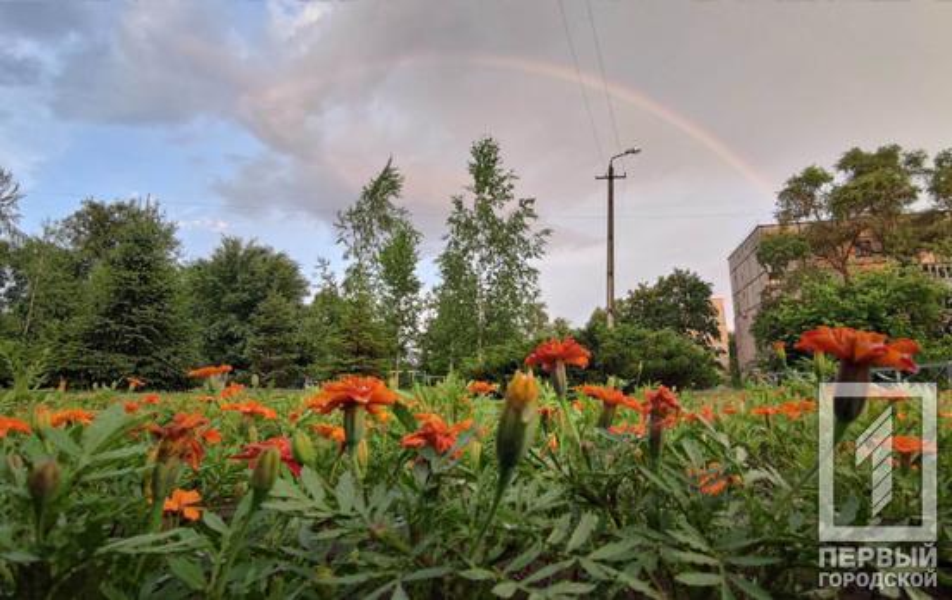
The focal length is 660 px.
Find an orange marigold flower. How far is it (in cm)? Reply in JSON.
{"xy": [861, 347], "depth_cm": 27.4}
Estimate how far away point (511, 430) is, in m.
0.257
